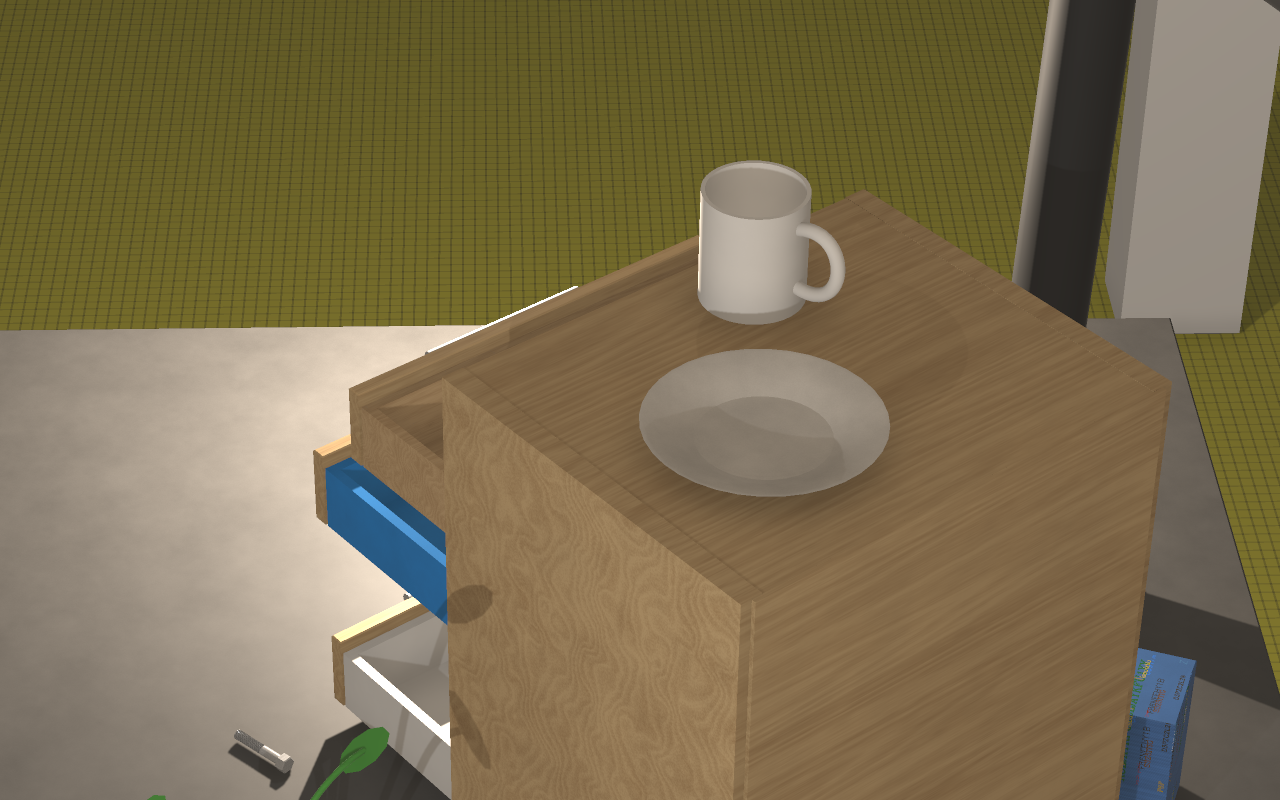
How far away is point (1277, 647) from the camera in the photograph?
3.855 metres

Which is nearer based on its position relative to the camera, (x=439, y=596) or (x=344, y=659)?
(x=439, y=596)

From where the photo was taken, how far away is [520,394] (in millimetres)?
2282

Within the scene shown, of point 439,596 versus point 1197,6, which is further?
point 1197,6

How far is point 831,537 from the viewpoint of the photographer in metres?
2.162

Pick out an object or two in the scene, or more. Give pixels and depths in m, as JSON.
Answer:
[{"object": "mug", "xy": [760, 244], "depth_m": 2.313}]

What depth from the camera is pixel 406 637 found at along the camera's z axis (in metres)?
2.662

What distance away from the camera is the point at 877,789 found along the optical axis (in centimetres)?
229.7

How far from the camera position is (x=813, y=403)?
2.268 meters

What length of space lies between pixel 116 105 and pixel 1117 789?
8.489 feet

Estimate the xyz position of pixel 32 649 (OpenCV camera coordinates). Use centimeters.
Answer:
(-48.2, 19.8, 274.4)

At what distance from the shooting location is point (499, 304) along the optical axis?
172.62 inches

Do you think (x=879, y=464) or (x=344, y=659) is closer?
(x=879, y=464)

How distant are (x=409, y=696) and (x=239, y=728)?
0.133 m

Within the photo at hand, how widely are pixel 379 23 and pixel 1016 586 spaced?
2822mm

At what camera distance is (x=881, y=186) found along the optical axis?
4625mm

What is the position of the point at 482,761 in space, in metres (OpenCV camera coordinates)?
(-0.112, 0.257, 2.455)

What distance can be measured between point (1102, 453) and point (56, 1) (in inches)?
118.65
